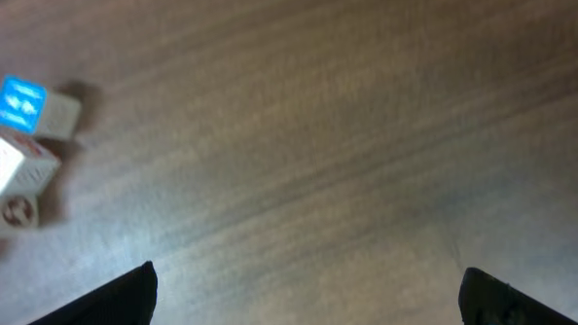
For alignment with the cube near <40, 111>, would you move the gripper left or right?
left

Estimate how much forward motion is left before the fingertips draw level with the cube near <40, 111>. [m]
0.127

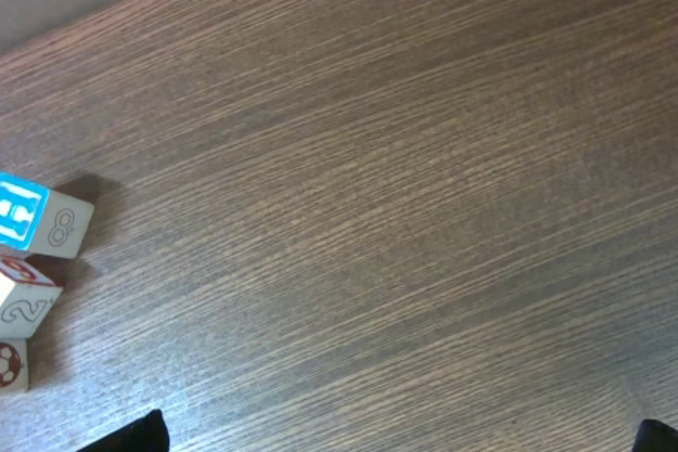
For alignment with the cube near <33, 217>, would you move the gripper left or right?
left

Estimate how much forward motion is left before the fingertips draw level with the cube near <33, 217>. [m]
0.132

